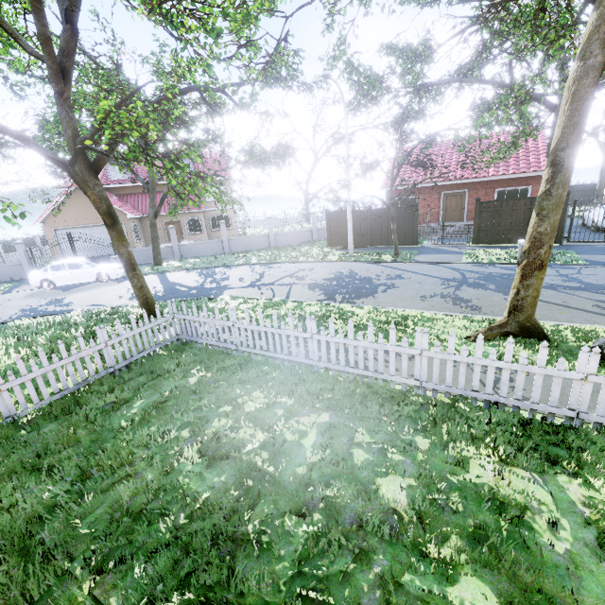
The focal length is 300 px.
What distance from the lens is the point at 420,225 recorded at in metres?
22.4

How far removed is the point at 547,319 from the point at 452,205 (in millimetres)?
17030

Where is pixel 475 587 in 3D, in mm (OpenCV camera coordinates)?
(1435, 2370, 2516)

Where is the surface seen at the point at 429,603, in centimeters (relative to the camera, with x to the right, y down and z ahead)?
(103, 243, 244)

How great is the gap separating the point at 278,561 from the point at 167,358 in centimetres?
517

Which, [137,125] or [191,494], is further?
[137,125]

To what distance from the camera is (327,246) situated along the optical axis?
21922 mm

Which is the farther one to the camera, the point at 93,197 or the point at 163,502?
the point at 93,197

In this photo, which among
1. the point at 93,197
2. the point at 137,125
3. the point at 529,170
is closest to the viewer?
the point at 137,125

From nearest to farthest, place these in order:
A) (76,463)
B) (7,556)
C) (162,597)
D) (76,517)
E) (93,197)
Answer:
(162,597) → (7,556) → (76,517) → (76,463) → (93,197)

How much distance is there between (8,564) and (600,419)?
6927mm

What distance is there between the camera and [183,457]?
4.14m

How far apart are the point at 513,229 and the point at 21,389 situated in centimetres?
2061

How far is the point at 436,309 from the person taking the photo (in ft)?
29.9

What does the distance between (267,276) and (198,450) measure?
1153cm

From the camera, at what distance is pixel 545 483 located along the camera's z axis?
3369 mm

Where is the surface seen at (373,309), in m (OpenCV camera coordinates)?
(2.17, 0.22, 9.20)

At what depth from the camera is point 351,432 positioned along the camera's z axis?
4.33m

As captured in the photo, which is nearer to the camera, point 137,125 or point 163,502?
point 163,502

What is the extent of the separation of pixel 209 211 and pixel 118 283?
57.3 feet

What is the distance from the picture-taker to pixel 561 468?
3547 mm

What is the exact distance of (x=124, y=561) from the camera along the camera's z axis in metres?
2.82

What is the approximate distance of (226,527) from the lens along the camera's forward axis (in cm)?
307
